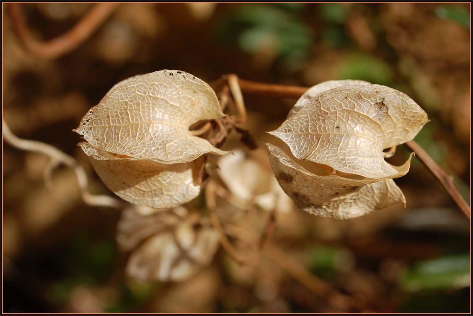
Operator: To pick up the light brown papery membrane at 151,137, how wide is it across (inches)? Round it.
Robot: roughly 1 inch
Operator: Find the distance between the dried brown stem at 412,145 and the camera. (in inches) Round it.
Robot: The depth is 3 inches.
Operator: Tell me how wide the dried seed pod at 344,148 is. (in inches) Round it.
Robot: Somewhere near 1 inch.
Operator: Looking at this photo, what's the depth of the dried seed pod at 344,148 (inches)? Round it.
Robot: Somewhere near 2 inches.
